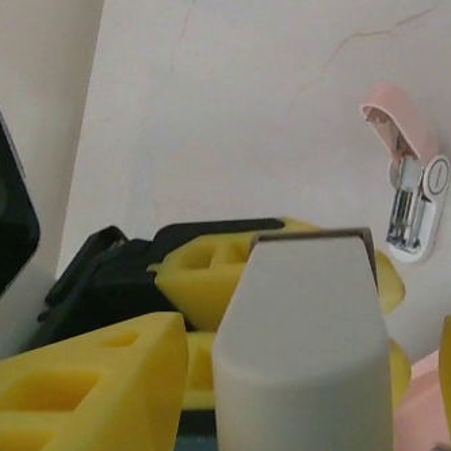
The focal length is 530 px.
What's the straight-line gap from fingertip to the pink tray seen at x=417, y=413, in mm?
235 millimetres.

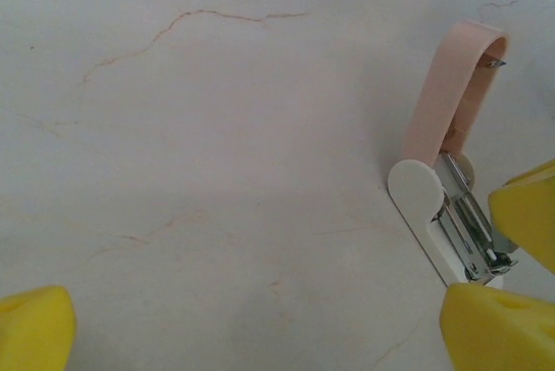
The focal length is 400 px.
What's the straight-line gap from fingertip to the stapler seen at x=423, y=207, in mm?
98 millimetres.

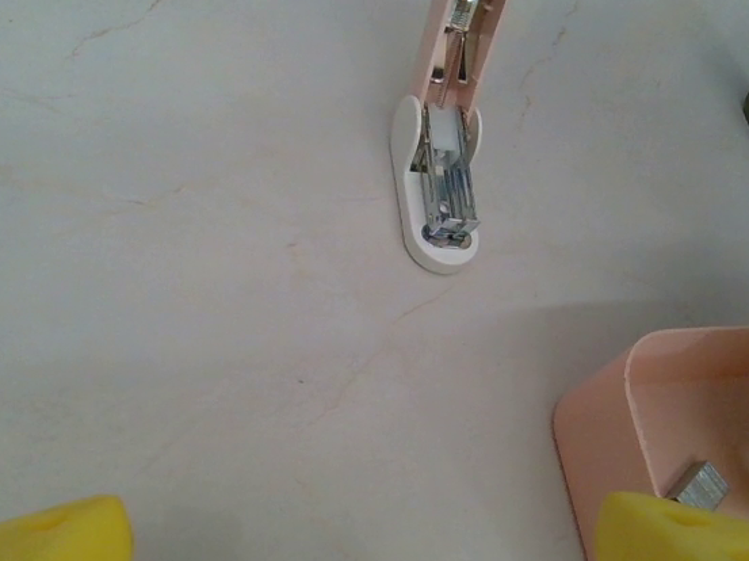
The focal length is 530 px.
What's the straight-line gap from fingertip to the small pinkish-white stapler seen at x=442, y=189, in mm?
131 millimetres.

